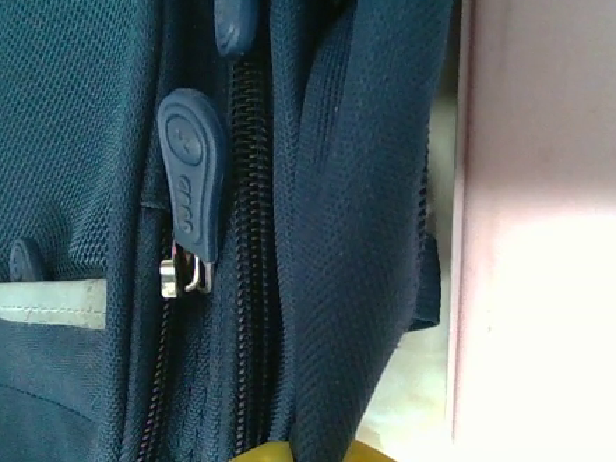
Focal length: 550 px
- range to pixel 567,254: 16.1cm.
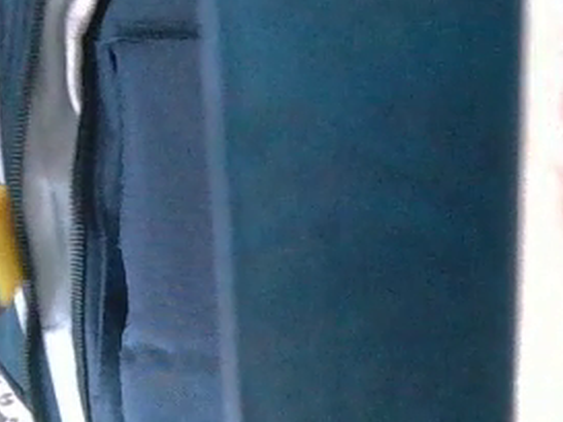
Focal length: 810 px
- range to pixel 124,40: 25.1cm.
